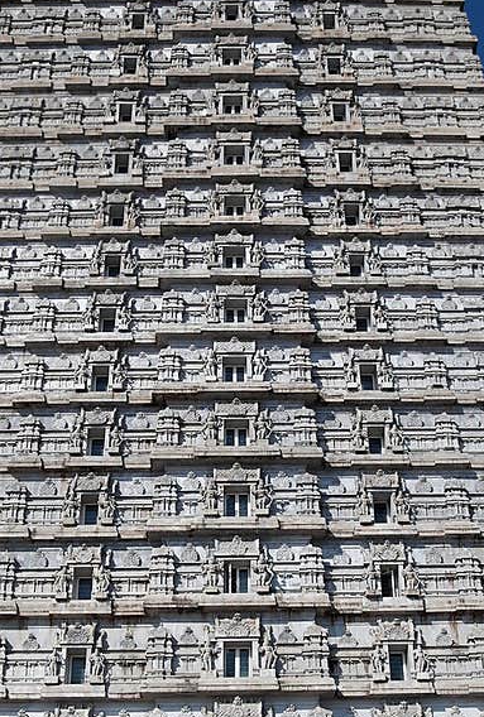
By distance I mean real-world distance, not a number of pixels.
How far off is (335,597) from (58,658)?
923cm

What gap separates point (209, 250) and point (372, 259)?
664cm

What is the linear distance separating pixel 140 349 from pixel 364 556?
1181 cm

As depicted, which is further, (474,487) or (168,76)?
(168,76)

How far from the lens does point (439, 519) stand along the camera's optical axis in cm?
3668

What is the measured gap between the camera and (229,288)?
41987 mm

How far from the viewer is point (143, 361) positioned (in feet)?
132

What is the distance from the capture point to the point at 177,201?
44739 millimetres

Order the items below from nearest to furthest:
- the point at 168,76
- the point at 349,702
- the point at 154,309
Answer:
the point at 349,702
the point at 154,309
the point at 168,76

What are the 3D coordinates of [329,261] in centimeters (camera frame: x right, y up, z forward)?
(351, 379, 4399)

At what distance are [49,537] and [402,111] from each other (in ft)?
84.0

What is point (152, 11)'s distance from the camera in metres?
52.8

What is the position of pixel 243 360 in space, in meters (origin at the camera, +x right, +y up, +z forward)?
(0.04, -0.13, 39.90)

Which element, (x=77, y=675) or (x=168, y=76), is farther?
(x=168, y=76)

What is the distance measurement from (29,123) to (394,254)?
16752 millimetres

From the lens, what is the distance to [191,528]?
35214mm

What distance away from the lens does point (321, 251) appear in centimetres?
4434

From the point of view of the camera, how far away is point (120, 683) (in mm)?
32217

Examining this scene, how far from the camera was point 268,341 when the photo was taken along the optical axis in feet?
134

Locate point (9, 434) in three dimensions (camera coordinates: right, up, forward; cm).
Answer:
(-841, -278, 3828)

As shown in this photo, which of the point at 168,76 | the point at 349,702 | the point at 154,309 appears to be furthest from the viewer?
the point at 168,76

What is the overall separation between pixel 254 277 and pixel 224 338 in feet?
10.4
